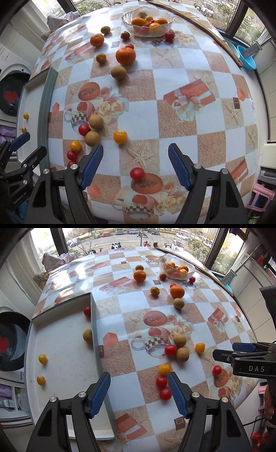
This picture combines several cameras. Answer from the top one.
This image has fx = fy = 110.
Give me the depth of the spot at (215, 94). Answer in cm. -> 15.8 cm
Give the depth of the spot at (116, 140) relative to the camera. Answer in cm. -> 15.6 cm
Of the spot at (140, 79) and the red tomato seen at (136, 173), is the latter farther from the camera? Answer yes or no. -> no
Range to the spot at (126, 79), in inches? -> 7.4 in
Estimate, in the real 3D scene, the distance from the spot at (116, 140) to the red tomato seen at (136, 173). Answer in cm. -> 5.9 cm
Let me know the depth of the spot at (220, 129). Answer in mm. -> 146 mm
